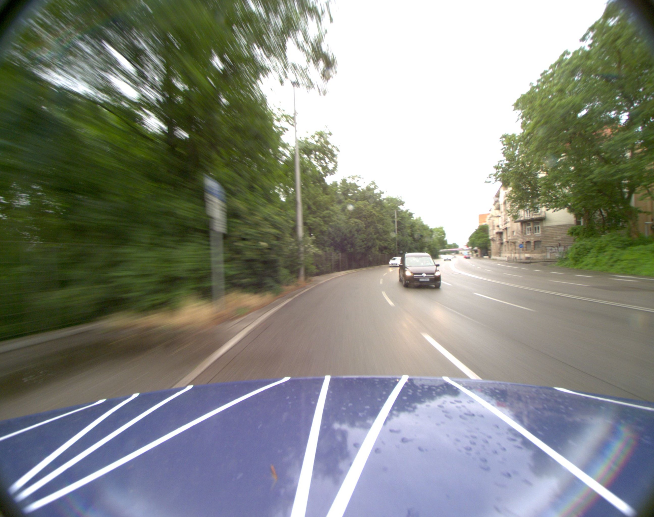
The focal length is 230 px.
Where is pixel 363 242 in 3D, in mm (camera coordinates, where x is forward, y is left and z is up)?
(31524, -4871, 2562)

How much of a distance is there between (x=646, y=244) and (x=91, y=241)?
37.7 meters

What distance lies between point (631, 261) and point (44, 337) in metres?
31.9

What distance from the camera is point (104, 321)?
649cm

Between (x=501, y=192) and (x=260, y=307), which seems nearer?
(x=260, y=307)

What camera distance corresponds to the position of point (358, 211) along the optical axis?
35.4 meters

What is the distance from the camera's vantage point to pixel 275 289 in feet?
29.9

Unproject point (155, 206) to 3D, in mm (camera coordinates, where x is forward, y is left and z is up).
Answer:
(6297, 4734, 1507)

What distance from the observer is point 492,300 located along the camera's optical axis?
28.5 ft

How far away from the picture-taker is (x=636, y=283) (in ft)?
40.0

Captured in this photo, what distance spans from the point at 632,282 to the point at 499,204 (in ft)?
202

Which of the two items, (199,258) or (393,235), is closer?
(199,258)

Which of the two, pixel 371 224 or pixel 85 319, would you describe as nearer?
pixel 85 319

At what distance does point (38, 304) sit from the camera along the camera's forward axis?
5892 millimetres

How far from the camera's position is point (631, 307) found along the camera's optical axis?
280 inches

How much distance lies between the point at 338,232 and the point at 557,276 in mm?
18031

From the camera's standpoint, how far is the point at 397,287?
41.3 feet

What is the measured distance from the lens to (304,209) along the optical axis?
27151mm

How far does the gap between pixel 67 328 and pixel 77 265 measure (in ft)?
7.21

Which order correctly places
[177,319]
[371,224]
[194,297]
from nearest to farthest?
1. [177,319]
2. [194,297]
3. [371,224]

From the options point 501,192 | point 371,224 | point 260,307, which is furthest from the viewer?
point 501,192

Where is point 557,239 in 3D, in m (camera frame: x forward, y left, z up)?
(40.82, -40.76, 3.84)

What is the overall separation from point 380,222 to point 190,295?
131ft
